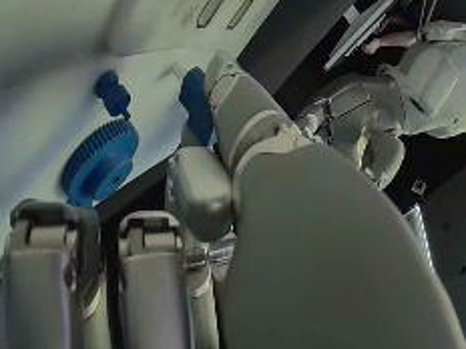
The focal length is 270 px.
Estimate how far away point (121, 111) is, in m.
0.12
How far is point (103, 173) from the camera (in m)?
0.16
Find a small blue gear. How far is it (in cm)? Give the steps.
Position in the image: (97, 169)
Edges: (69, 195), (134, 130)
Size in the image = √((134 - 69)² + (195 - 130)²) = 92 px
Real size ≈ 5.6 cm
Distance from the camera = focal length · real size / size in the image = 270 · 5.6 / 92 = 16.4 cm
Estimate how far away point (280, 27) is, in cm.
29.7
